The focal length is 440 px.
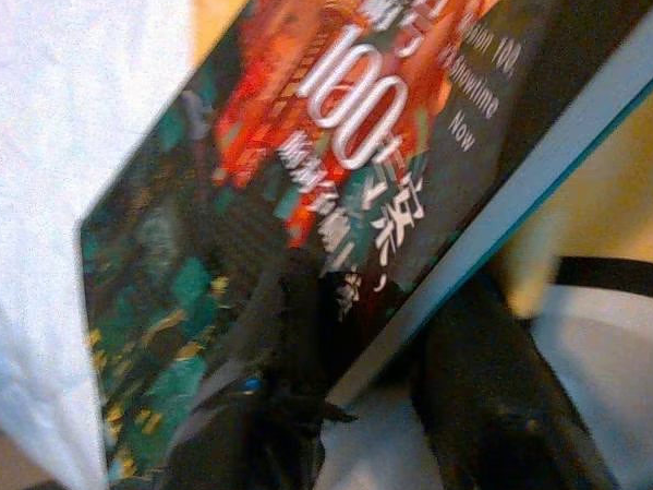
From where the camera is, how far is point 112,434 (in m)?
0.161

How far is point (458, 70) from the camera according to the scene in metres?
0.076

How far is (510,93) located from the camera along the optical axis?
6.3cm

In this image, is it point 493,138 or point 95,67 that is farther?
point 95,67

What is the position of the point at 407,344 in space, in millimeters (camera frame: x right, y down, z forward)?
(13, 16, 71)

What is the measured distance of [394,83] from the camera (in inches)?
3.66

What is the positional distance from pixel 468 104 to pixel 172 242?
128mm

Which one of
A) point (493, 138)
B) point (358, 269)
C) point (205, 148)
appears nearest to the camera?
point (493, 138)

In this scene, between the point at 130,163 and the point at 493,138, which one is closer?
the point at 493,138

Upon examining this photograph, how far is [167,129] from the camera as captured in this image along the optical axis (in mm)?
185

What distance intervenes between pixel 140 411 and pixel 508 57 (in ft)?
0.505

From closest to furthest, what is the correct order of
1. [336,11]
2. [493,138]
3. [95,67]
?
1. [493,138]
2. [336,11]
3. [95,67]

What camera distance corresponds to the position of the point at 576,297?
0.254ft

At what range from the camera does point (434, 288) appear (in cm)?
6.8

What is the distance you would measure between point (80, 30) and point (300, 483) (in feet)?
0.896

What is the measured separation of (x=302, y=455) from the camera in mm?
66

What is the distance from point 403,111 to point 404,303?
0.131ft

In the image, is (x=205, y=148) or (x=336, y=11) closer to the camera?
(x=336, y=11)

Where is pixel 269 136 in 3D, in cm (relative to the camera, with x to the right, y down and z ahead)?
(-1.7, -3.2, 13.0)

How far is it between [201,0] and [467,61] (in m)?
0.160

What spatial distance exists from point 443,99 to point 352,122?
0.093ft

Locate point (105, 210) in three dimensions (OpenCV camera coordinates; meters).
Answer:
(-0.105, -0.017, 0.208)

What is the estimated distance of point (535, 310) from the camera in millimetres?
80
